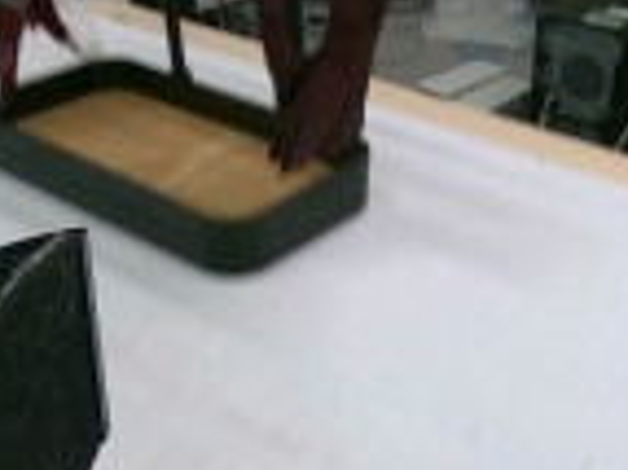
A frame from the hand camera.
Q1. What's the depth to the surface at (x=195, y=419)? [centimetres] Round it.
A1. 33 centimetres.

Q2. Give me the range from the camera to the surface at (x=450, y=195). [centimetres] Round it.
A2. Approximately 46 centimetres.

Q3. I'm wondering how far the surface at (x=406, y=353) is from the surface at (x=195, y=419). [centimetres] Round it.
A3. 8 centimetres or so.

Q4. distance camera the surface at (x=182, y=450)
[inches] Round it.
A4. The surface at (x=182, y=450) sits about 12 inches away.

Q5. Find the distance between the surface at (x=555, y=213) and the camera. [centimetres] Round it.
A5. It's 44 centimetres away.

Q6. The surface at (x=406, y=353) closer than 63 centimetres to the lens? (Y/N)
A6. Y

